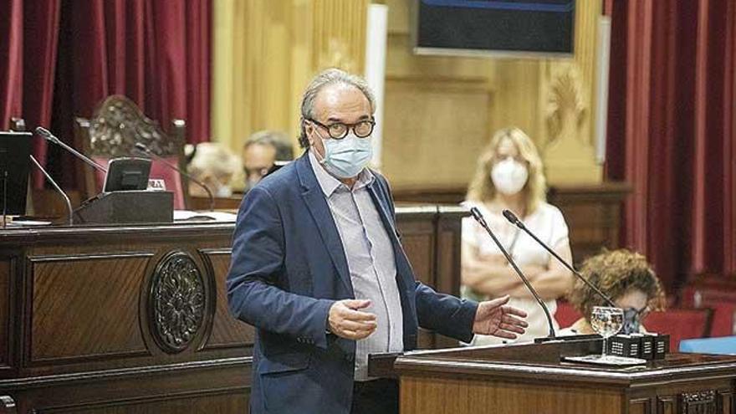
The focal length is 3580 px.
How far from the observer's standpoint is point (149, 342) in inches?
441

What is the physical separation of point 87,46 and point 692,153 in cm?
812

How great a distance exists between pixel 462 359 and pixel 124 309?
8.11 feet

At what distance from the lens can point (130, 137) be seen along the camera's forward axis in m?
13.9

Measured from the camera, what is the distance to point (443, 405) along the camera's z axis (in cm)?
862

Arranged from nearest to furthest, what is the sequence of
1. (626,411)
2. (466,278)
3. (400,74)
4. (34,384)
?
(626,411) → (34,384) → (466,278) → (400,74)

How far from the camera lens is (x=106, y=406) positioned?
10977 millimetres

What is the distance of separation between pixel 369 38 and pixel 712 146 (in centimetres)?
627

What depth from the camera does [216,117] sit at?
17.3 metres

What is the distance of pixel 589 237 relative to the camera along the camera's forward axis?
20594mm

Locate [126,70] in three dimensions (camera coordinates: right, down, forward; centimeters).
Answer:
(-107, -61, 1588)

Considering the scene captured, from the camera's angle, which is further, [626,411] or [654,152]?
[654,152]

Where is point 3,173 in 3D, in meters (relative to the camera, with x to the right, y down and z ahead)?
(-1.08, -0.10, 10.65)

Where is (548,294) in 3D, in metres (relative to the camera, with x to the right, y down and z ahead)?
(0.72, 0.35, 14.21)

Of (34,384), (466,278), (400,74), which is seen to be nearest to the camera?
(34,384)

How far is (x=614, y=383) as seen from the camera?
824cm

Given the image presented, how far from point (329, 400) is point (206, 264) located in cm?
274

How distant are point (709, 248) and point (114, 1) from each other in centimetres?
833

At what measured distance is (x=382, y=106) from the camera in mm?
18844

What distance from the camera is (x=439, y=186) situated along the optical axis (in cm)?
1959

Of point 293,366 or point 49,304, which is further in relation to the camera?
point 49,304

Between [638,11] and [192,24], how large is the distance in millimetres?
5550

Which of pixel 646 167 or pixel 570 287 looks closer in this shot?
pixel 570 287
